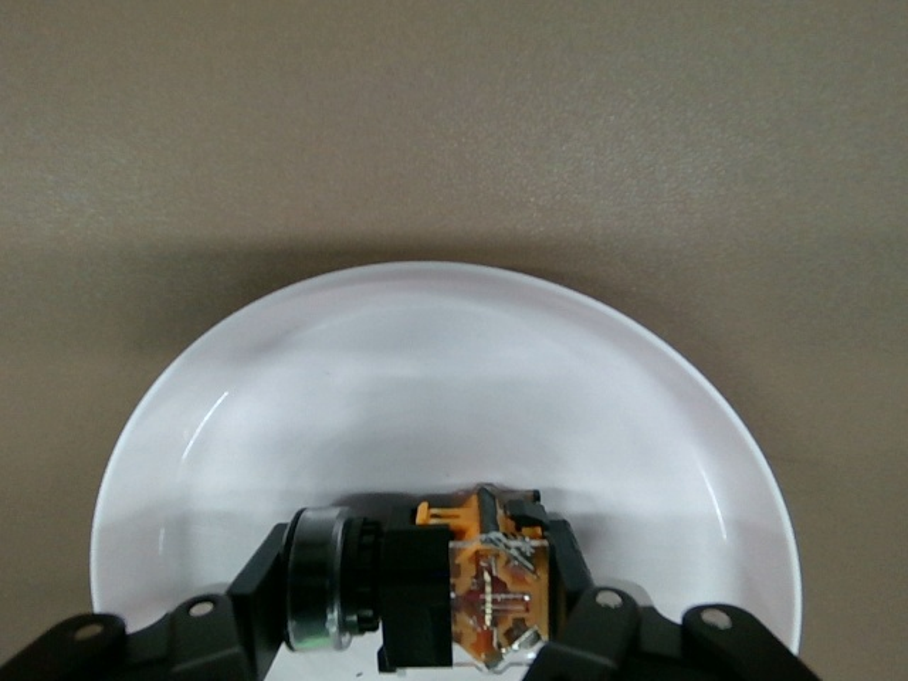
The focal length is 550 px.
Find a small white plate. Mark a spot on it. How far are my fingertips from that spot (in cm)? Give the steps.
Where the fingertips would meet: pixel (420, 542), depth ≈ 16.4 cm
Small white plate: pixel (399, 376), depth ≈ 14.6 cm
Forward = object depth − fingertip depth = 14.6 − 16.4 = -1.8 cm
Right of the fingertips ≈ -0.4 cm
Down from the fingertips ≈ -5.1 cm
Straight-line distance = √(forward² + right² + down²) = √((-1.8)² + (-0.4)² + (-5.1)²) = 5.4 cm
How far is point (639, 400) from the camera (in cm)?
14.3
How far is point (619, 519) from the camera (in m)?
0.151
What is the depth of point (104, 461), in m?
0.163
